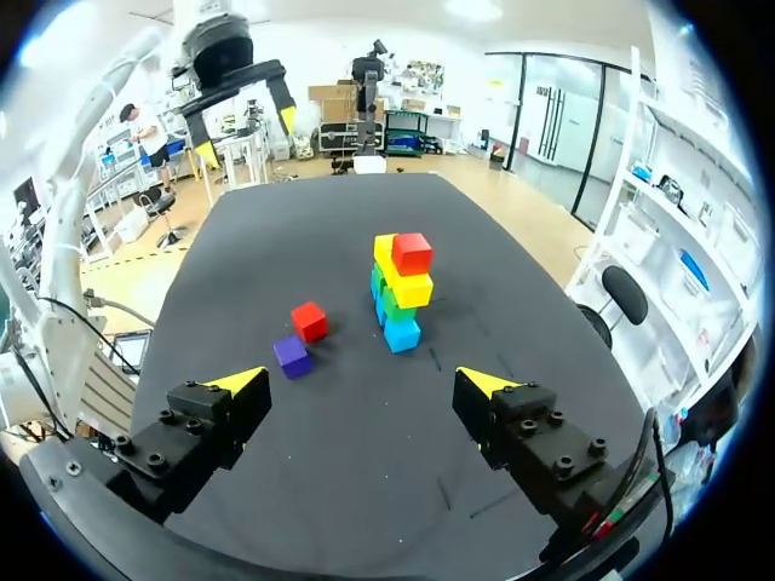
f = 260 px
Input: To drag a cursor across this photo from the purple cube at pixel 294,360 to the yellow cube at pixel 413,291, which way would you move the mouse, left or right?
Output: right
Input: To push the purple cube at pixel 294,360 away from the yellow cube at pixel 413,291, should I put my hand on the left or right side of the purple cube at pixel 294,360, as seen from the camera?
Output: right
